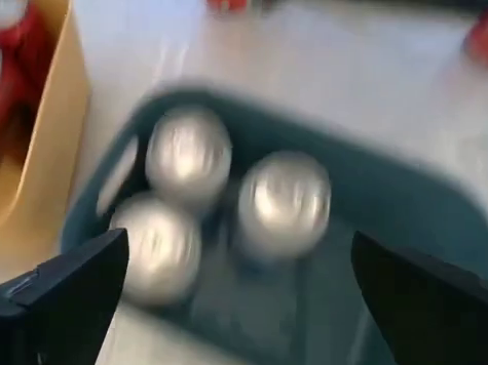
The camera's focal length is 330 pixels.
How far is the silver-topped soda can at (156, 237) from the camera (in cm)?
21.5
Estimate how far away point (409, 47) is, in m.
0.450
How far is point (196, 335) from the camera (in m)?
0.300
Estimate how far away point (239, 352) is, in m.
0.295
